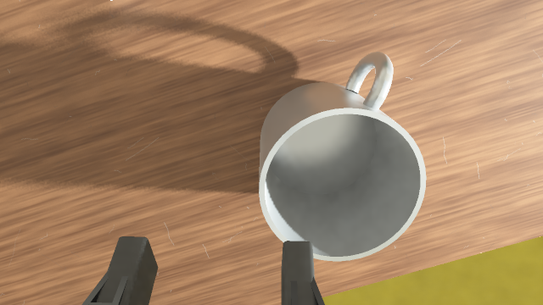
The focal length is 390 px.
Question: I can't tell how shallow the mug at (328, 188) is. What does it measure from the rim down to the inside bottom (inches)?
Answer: About 3.5in

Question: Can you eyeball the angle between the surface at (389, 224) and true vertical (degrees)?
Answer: About 0°

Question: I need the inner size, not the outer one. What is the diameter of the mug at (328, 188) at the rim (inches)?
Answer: About 3.6in

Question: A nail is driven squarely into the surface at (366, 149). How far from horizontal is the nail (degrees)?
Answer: About 90°

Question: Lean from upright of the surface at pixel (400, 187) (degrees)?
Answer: About 0°

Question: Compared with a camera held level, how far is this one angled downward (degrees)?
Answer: About 71°

